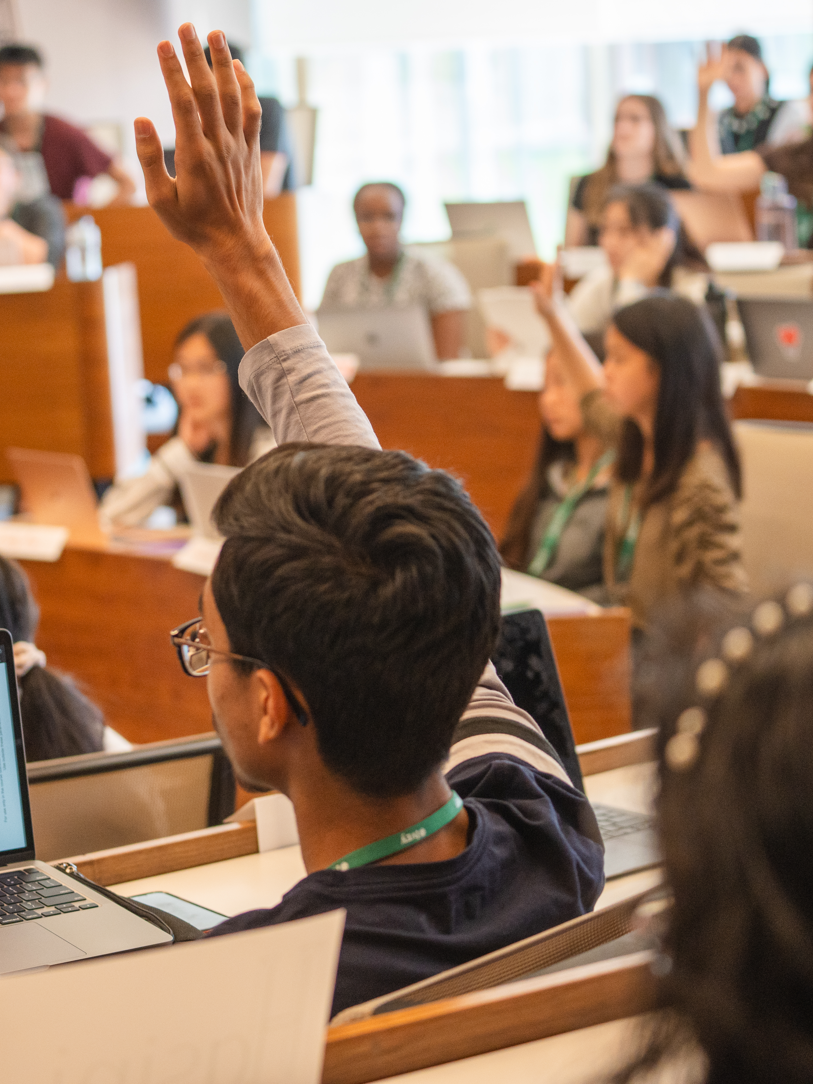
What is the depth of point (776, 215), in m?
5.695
